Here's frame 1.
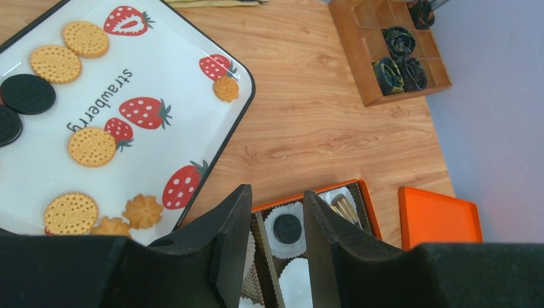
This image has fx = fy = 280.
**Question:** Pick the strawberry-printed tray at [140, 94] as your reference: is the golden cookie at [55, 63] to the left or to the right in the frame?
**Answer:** left

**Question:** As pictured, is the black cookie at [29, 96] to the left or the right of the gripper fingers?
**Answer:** left

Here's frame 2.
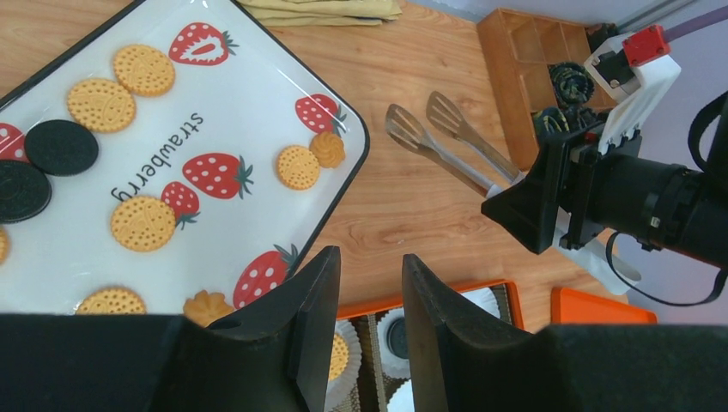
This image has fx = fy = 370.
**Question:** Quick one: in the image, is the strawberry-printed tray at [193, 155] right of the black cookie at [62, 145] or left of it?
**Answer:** right

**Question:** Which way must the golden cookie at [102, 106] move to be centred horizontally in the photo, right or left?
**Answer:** right

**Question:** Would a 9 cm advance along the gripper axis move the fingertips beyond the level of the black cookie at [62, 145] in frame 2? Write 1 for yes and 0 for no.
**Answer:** 0

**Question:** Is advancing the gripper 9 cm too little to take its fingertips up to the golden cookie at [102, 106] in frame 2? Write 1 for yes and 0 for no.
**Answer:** 1

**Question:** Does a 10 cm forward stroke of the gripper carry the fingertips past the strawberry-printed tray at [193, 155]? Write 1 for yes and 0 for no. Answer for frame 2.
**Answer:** 0

